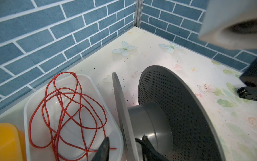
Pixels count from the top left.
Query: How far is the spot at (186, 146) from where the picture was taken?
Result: About 10.0 centimetres.
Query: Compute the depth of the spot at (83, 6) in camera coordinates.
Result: Depth: 32.1 centimetres.
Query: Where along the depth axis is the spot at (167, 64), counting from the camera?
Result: Estimated at 39.3 centimetres.
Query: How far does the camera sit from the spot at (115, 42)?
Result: Depth: 46.3 centimetres.
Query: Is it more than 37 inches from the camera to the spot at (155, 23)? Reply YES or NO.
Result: NO
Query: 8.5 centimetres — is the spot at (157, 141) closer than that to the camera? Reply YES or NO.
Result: NO
